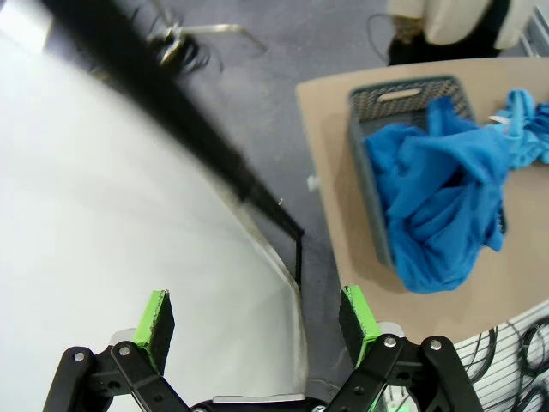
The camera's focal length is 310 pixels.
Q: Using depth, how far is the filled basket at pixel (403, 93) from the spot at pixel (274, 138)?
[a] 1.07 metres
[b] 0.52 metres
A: a
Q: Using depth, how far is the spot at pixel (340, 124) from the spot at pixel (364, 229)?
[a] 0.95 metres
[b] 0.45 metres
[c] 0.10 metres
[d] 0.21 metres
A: d
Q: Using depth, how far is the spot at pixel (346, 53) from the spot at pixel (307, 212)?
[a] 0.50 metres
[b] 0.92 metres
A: b
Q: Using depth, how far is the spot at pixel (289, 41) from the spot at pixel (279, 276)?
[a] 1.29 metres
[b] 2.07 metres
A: a
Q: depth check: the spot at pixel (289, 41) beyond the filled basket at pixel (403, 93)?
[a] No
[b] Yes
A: b
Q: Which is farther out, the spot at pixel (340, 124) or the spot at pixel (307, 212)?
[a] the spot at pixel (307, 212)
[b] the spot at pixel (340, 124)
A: a
